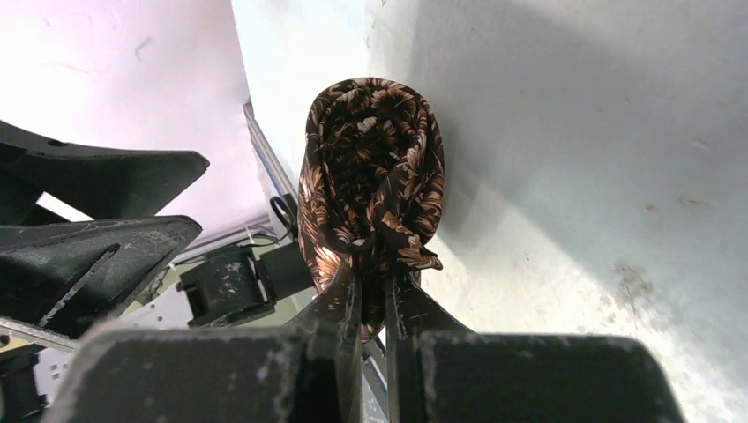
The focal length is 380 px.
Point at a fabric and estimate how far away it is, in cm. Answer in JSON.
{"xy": [372, 167], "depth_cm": 14.8}
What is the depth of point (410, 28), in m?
0.156
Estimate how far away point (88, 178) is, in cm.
22.2
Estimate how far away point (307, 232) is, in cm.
13.9
